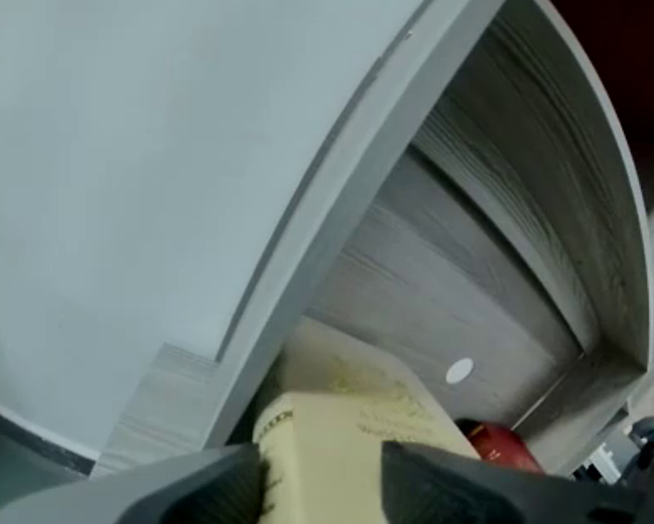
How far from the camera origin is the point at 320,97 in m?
0.19

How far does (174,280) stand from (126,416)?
122mm

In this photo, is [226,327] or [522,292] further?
[522,292]

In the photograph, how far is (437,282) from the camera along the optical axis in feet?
0.86

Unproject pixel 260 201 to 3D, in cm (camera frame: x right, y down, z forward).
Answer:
(-5.4, -5.0, 20.7)

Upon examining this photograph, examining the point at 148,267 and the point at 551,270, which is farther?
the point at 551,270

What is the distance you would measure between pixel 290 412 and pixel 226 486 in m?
0.05

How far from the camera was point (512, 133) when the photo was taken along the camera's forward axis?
0.18 metres

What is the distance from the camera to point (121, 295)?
20.4 centimetres

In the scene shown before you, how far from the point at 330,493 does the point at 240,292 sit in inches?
7.19

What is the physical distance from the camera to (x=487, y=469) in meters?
0.05

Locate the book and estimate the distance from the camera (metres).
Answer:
(328, 511), 0.062 metres

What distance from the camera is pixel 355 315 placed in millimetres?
256

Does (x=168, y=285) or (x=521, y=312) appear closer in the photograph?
(x=168, y=285)

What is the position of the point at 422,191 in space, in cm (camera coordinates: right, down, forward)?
(8.6, -6.7, 22.8)

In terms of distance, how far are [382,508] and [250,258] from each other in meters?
0.20

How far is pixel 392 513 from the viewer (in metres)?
0.07

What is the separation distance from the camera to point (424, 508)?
5.3 cm
